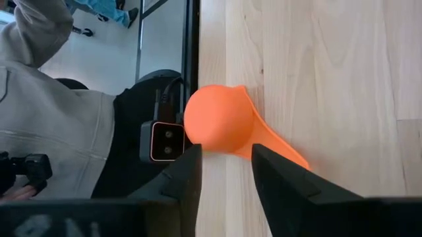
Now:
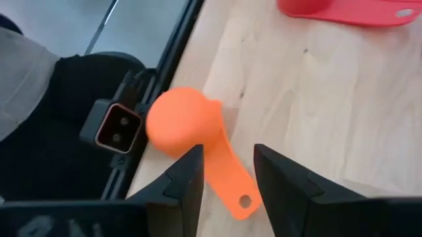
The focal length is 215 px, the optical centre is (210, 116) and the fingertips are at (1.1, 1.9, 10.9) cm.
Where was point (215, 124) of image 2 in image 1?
[246, 109]
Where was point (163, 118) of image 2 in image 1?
[197, 120]
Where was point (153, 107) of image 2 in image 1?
[185, 113]
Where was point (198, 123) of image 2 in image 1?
[229, 113]
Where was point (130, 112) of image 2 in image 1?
[172, 125]
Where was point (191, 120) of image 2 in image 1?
[219, 113]
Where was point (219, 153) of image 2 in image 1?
[257, 136]
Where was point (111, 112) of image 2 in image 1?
[155, 130]
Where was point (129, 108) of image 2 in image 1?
[169, 122]
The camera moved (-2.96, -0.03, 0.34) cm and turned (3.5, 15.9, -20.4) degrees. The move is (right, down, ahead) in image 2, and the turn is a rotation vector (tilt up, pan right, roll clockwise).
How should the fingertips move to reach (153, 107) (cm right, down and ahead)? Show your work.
In image 1: (185, 113)
Lens distortion: small
Without the rotation = (185, 113) rotated by (-3.5, -15.9, 20.4) degrees = (123, 106)
Parallax in x = 123 − 153 = -30 px
Pixels from centre = 123 − 210 = -87 px
Depth = (focal length × move right − pixels from centre × move ahead) / parallax = (215 × (-2.96) − (-87) × 0.34) / (-30) = (-636.4 − (-29.58)) / (-30) = -606.82 / (-30) = 20.2 cm
Right of the camera = (x − centre x) × depth / focal length = (153 − 210) × 20.2 / 215 = -5.4 cm
Down from the camera = (y − centre y) × depth / focal length = (107 − 116) × 20.2 / 215 = -0.8 cm
From the fingertips = (right, down, depth) − fingertips = (-5.4, -0.8, 20.2) − (1.1, 1.9, 10.9) = (-6.5, -2.7, 9.3) cm
Between the fingers? no
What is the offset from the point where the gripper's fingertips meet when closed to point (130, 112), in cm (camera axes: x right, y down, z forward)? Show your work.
In image 1: (172, 125)
Lens distortion: small
Without the rotation = (172, 125) rotated by (-3.5, -15.9, 20.4) degrees = (103, 113)
Parallax in x = 103 − 130 = -27 px
Pixels from centre = 103 − 210 = -107 px
Depth = (focal length × move right − pixels from centre × move ahead) / parallax = (215 × (-2.96) − (-107) × 0.34) / (-27) = (-636.4 − (-36.38)) / (-27) = -600.02 / (-27) = 22.2 cm
Right of the camera = (x − centre x) × depth / focal length = (130 − 210) × 22.2 / 215 = -8.3 cm
Down from the camera = (y − centre y) × depth / focal length = (112 − 116) × 22.2 / 215 = -0.4 cm
From the fingertips = (right, down, depth) − fingertips = (-8.3, -0.4, 22.2) − (1.1, 1.9, 10.9) = (-9.4, -2.3, 11.3) cm
Between the fingers? no
